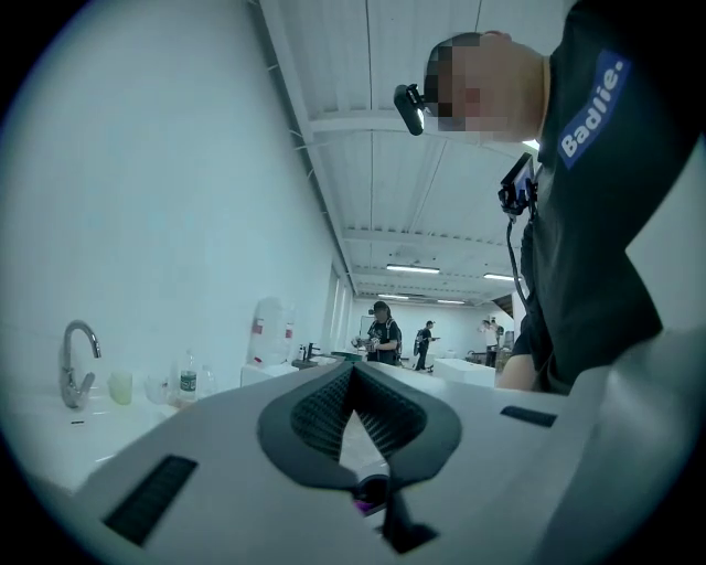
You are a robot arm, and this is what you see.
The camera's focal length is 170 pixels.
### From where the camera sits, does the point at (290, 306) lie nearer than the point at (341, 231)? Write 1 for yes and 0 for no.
1

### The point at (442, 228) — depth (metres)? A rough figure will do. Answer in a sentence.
The camera sees the point at (442, 228) at a depth of 2.6 meters.

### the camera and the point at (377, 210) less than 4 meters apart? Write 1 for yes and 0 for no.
1

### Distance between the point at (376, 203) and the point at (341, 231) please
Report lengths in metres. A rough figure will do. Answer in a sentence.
The straight-line distance between the point at (376, 203) and the point at (341, 231) is 0.8 meters.

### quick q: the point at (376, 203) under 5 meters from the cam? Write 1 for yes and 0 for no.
1

